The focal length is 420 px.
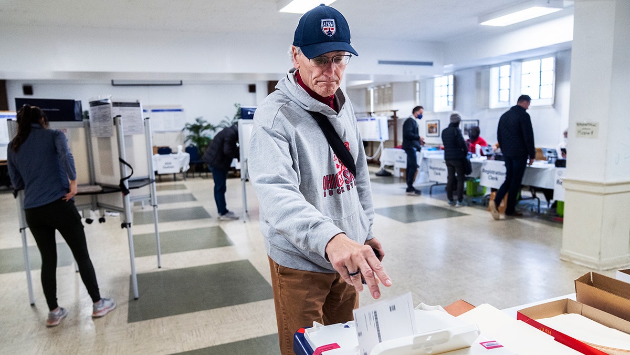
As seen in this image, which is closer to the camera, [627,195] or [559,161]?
[627,195]

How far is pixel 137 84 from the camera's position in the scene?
13.1m

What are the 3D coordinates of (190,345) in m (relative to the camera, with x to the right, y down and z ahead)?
(-0.83, 1.12, 2.82)

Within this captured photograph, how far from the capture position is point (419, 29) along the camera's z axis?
770 centimetres

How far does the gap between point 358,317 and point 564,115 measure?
858 cm

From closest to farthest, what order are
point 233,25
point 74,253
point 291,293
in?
point 291,293 → point 74,253 → point 233,25

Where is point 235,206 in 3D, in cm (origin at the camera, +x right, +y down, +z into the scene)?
(-144, 52, 766)

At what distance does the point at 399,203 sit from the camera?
24.5 feet

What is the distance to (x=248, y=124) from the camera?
6410mm

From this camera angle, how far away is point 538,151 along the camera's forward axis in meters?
7.77

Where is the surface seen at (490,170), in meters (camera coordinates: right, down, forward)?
(2.81, -0.12, 6.77)

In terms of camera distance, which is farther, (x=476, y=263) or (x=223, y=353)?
(x=476, y=263)

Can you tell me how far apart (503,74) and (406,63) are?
2220mm

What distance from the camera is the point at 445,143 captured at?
23.1 ft

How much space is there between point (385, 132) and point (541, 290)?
26.7ft

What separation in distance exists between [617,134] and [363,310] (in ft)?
13.6

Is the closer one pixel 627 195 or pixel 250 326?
pixel 250 326

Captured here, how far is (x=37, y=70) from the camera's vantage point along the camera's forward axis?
6.76m

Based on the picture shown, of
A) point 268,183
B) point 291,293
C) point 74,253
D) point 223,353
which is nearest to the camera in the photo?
point 268,183

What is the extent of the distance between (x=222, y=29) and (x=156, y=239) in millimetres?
4414

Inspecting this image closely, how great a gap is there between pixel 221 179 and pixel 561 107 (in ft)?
21.0

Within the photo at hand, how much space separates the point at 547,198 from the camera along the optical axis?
21.6 ft

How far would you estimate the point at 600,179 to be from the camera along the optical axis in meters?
3.96
